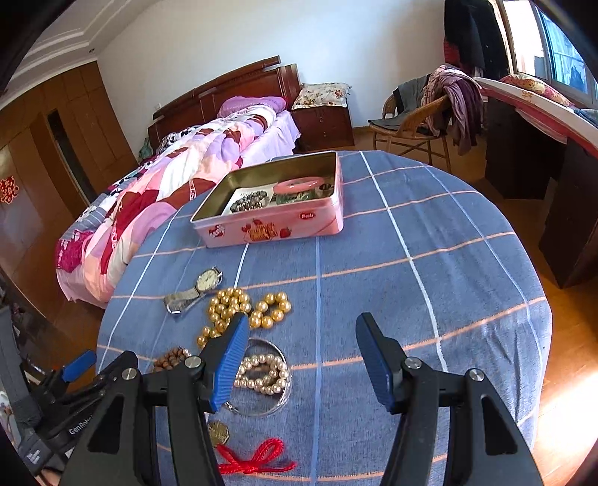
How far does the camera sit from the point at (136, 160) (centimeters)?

268.6 centimeters

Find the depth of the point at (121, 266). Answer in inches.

24.3 inches

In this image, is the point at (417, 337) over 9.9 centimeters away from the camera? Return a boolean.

true

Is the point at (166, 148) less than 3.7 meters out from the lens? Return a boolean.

true

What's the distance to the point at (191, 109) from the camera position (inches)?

78.1 inches

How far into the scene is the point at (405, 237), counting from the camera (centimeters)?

22.6 centimeters

